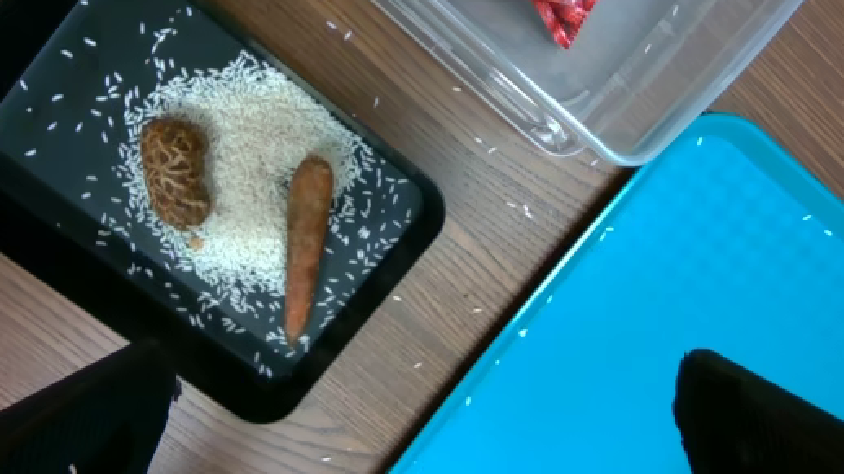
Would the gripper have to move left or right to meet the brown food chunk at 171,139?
left
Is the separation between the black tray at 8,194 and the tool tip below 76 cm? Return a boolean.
true
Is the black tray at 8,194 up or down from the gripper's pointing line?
down
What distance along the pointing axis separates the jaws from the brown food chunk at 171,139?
~22 cm
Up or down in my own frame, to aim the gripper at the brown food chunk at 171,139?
down
